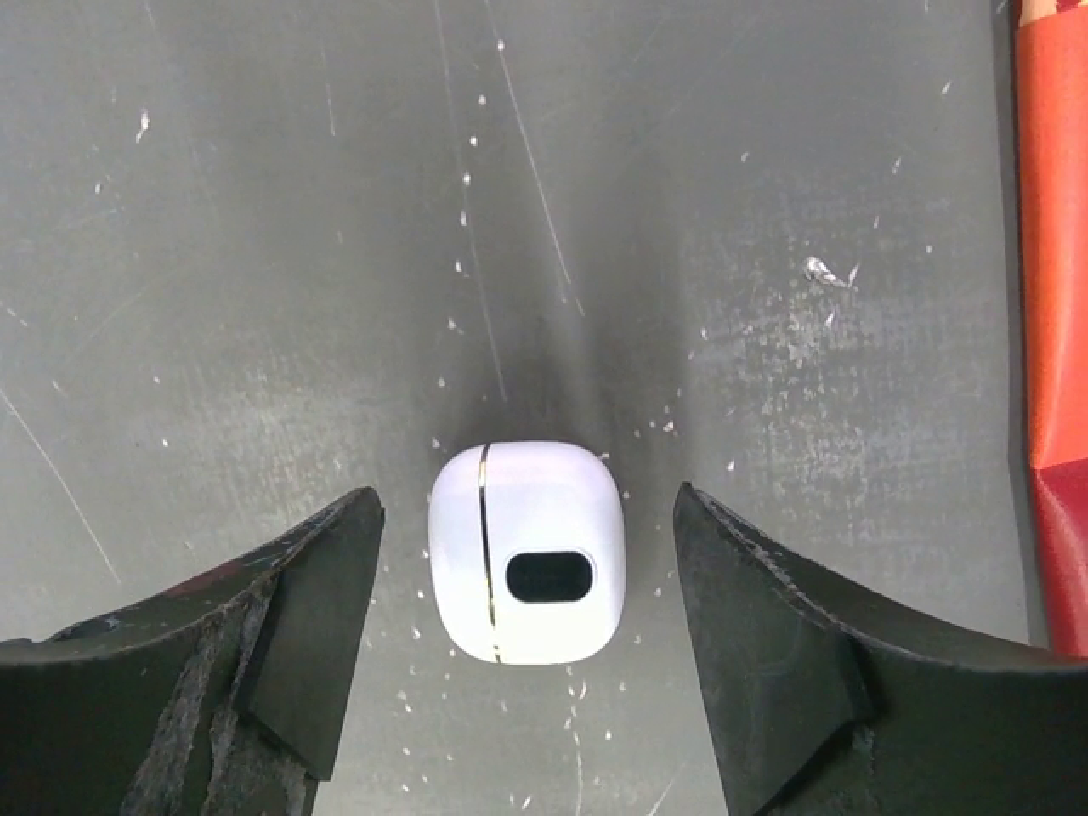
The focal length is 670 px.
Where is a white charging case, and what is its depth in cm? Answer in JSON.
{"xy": [527, 514], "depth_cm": 14.2}
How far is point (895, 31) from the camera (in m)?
0.14
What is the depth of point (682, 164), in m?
0.15
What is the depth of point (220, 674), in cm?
7.3
